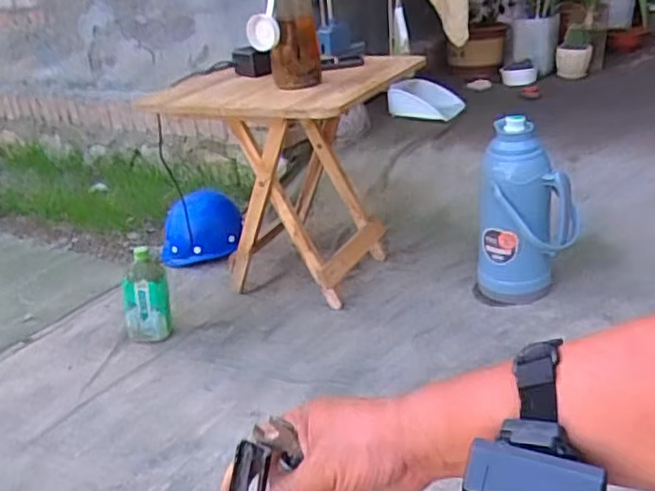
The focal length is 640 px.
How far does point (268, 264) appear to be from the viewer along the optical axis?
172.3 cm

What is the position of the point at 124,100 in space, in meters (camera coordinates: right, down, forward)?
(-0.743, -0.533, 2.360)

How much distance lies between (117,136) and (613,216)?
1757 millimetres

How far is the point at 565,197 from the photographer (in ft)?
4.332

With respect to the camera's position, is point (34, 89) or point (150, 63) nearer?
point (150, 63)

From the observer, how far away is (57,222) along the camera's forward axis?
200.8 centimetres

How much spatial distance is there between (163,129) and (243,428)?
149.2cm

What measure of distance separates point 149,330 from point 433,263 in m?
0.699

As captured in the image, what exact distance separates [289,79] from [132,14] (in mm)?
1166

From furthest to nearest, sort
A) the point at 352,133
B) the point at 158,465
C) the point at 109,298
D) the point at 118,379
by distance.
the point at 352,133 > the point at 109,298 > the point at 118,379 > the point at 158,465

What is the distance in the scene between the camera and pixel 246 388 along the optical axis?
122.9cm

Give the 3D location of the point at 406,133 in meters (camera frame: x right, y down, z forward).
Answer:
(0.259, -0.367, 2.109)

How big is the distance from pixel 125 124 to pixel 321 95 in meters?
1.414

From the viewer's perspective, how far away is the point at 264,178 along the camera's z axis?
139.5cm

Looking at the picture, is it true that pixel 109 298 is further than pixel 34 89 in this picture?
No

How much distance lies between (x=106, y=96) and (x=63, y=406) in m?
1.475

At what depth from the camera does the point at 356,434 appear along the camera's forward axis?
1.323 ft

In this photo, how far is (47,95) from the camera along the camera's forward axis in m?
2.558

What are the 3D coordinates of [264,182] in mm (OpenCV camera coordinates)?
(-139, -138, 1410)

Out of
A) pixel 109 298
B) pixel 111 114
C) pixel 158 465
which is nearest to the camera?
pixel 158 465

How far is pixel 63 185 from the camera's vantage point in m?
2.264

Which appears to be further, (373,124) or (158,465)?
(373,124)

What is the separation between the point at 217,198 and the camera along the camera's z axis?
5.596ft
